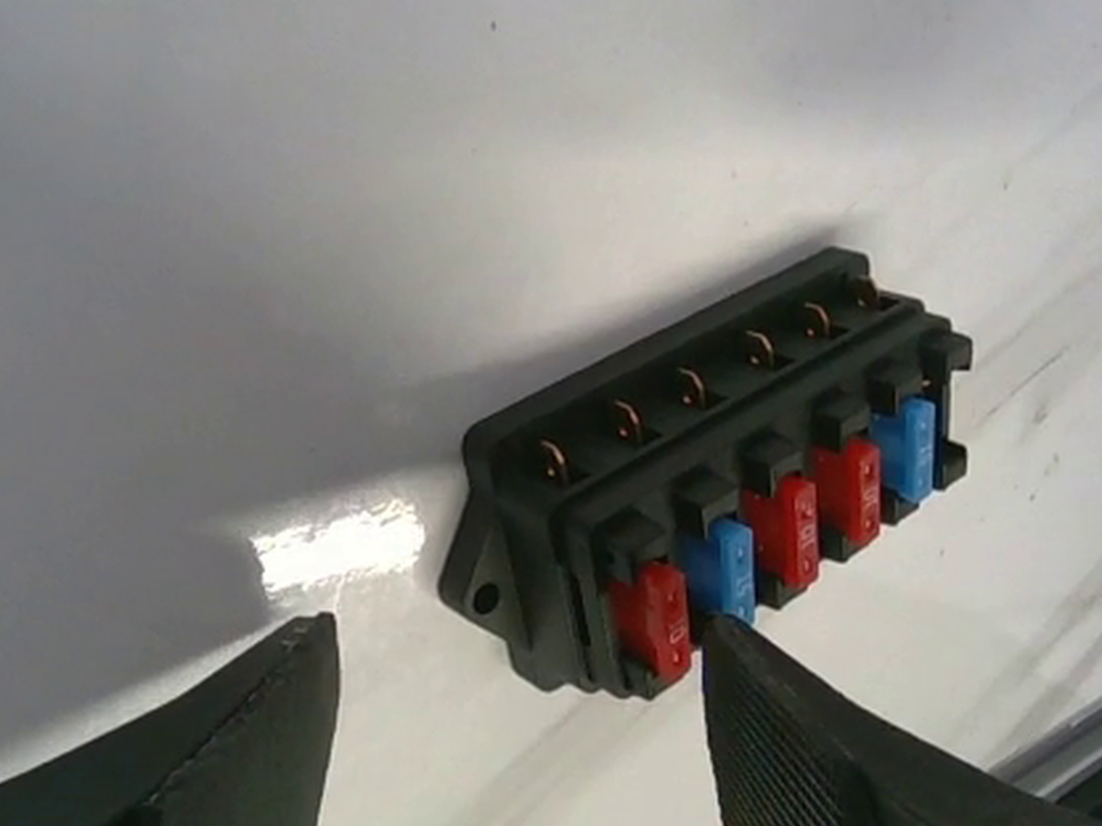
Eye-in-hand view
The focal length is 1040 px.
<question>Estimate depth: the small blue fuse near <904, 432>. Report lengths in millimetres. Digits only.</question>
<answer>183</answer>
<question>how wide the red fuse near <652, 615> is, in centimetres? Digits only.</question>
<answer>1.1</answer>
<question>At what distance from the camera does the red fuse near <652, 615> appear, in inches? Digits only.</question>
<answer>6.2</answer>
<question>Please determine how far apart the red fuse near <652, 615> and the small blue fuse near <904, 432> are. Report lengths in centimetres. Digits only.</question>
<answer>6.2</answer>
